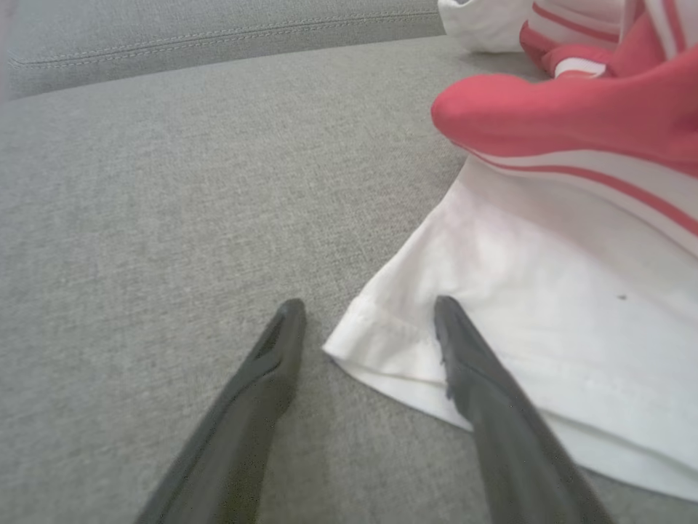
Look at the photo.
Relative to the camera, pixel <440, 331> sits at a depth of 92 mm.
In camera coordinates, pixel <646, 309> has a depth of 97 mm.
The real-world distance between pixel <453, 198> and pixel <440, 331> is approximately 58 mm.
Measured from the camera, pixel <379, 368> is 94 mm away.
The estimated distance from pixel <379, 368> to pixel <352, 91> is 151 mm.
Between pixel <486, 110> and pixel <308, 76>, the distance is 129 mm.
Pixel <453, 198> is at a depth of 129 mm.
